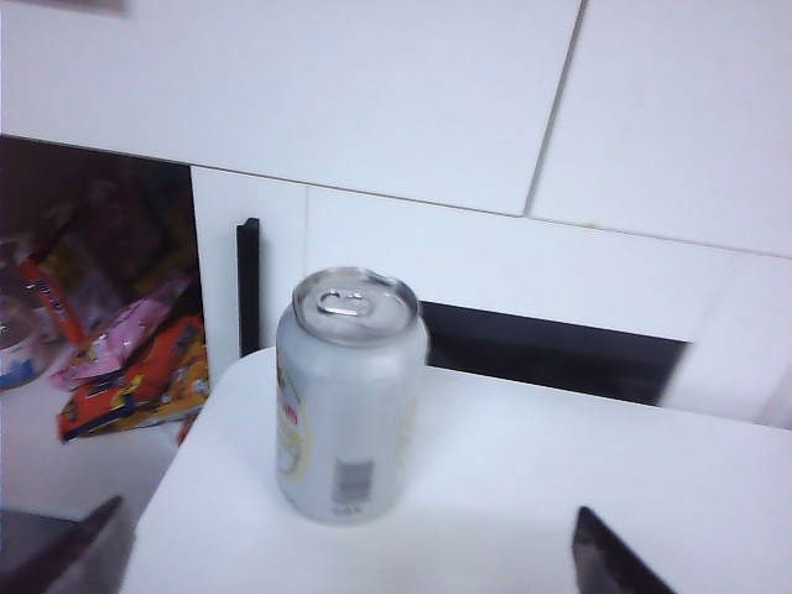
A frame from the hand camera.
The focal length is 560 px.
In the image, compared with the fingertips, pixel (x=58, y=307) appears higher.
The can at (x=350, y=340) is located 12cm from the end effector's fingertips.
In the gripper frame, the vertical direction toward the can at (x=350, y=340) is down.
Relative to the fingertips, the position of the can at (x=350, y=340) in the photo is higher.
